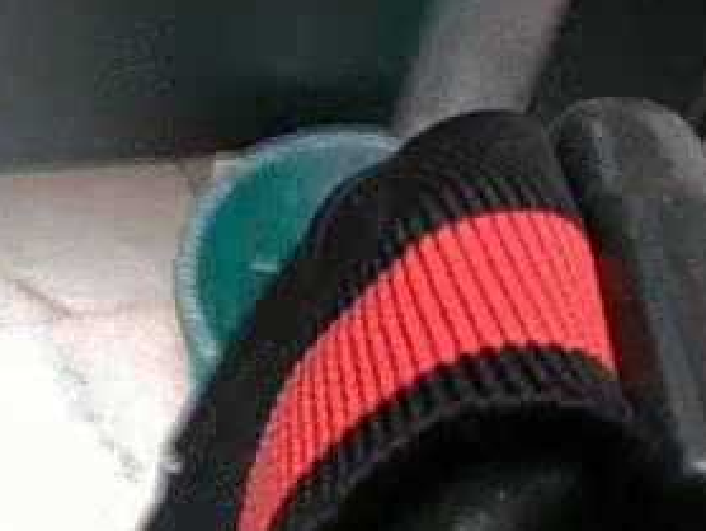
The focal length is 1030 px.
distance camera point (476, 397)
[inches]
2.9 in
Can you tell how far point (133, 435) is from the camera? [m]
0.802 m
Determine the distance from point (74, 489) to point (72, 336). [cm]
12.8 cm
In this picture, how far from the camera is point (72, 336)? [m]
0.836 m
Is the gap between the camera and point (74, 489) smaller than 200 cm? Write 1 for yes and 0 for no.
1
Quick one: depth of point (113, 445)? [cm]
79.3 cm
